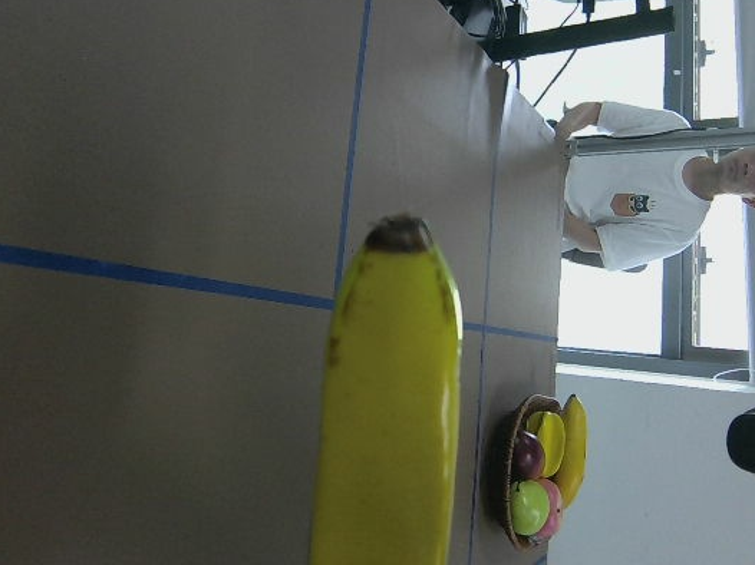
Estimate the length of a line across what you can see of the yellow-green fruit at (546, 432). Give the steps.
True size ≈ 8.8 cm
Endpoints: (540, 412), (558, 466)
Size in the image = √((558 - 540)² + (466 - 412)²) = 57 px
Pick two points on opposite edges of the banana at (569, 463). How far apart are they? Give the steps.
True size ≈ 17.0 cm
Endpoints: (564, 508), (578, 400)
Size in the image = √((578 - 564)² + (508 - 400)²) = 109 px
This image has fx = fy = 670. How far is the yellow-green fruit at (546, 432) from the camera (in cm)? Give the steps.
Distance from the camera = focal length · true size / size in the image = 670 · 8.8 / 57 = 103.4 cm
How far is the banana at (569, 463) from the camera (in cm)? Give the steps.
Distance from the camera = focal length · true size / size in the image = 670 · 17.0 / 109 = 104.5 cm
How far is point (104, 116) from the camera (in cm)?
42.0
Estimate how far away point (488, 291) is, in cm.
98.5
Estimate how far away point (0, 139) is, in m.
0.36
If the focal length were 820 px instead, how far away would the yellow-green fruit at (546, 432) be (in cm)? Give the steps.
Distance from the camera = focal length · true size / size in the image = 820 · 8.8 / 57 = 126.6 cm
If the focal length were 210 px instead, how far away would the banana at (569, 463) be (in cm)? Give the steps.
Distance from the camera = focal length · true size / size in the image = 210 · 17.0 / 109 = 32.8 cm
